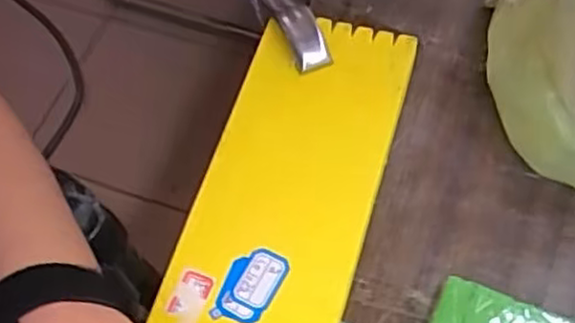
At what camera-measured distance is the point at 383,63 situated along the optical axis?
37.6 cm

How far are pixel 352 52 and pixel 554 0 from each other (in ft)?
0.355

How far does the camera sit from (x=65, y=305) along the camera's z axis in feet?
0.925

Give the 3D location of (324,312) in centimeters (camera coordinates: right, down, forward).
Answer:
(1.7, 6.7, 31.6)

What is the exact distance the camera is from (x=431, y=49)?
15.78 inches

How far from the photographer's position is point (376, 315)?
326 millimetres

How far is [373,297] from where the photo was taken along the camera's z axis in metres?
0.330

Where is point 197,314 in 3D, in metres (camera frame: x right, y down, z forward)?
(-0.039, 0.067, 0.316)

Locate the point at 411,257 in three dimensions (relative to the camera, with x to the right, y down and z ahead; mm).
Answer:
(59, 46, 339)

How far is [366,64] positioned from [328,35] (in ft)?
0.090

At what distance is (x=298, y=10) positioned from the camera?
392mm

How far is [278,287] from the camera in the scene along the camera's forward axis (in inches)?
12.68

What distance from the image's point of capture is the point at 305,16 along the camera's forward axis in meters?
0.390

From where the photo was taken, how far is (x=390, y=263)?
13.37 inches
